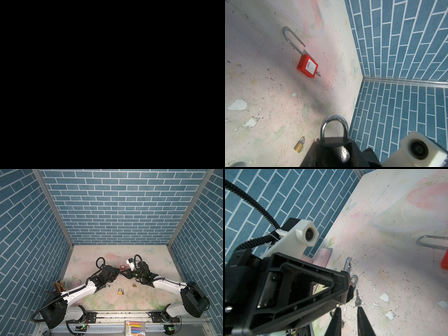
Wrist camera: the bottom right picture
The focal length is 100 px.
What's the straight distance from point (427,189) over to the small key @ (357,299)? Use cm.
Just about 34.4 centimeters.
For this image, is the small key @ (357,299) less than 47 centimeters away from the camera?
Yes.
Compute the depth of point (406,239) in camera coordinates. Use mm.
Roughly 234 millimeters from the viewpoint.
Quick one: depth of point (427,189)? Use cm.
24.7 centimeters.
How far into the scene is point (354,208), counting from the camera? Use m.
That's 0.500 meters.
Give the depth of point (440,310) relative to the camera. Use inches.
5.5 inches from the camera.
